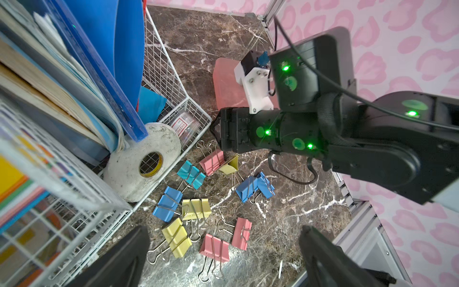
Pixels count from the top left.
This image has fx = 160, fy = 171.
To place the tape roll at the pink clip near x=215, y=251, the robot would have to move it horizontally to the right in the image.
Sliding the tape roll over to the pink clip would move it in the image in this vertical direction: down.
